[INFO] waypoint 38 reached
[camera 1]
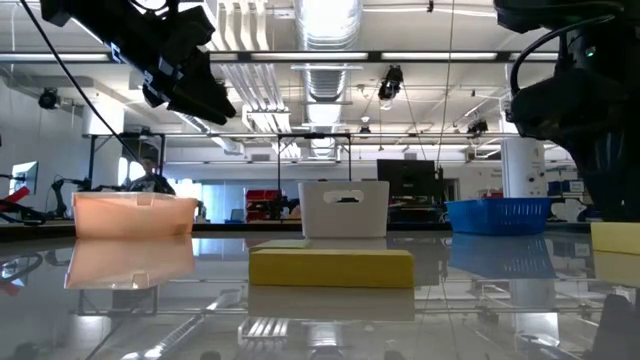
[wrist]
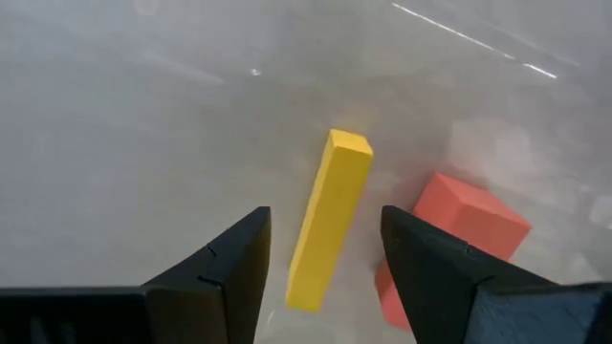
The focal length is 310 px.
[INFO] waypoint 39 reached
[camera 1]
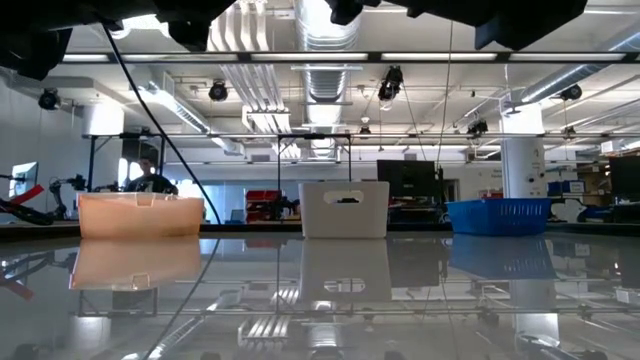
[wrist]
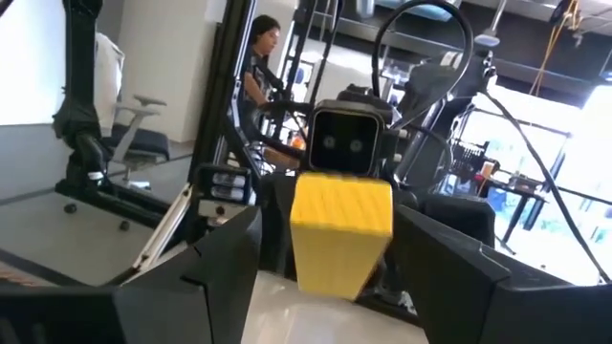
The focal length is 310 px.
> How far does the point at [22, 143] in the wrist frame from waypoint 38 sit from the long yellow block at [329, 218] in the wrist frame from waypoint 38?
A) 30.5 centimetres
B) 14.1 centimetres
B)
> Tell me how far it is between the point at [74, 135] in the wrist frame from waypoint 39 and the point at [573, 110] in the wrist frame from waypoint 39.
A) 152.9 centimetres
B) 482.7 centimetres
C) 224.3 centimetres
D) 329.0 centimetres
B)
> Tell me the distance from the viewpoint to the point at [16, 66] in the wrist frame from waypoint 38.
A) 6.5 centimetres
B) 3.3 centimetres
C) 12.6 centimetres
C)
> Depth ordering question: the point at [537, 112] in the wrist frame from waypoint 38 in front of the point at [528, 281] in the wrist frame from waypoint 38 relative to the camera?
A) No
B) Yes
A)
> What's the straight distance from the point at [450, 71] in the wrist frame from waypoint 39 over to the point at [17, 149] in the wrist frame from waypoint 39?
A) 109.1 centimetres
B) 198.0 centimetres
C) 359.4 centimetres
C)
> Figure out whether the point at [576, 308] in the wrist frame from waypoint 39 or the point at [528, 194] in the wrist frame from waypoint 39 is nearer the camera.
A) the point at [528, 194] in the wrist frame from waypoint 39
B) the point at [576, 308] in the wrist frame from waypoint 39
B)
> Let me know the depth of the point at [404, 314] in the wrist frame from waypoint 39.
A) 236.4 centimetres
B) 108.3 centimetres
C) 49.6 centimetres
C)
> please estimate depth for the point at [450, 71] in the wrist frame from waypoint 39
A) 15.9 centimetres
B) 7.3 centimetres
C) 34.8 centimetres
C)
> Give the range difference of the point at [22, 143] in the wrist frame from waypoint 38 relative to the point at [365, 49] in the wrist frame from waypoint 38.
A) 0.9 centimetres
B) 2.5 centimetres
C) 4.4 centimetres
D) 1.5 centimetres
B)
